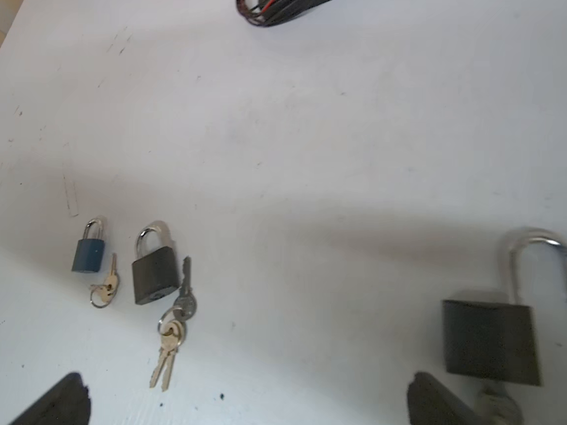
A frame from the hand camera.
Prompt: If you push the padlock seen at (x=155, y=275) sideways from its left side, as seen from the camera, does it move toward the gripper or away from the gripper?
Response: Toward the gripper.

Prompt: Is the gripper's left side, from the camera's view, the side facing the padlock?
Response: Yes.

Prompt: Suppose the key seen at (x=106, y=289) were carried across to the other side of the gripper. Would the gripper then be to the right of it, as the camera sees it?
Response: No.

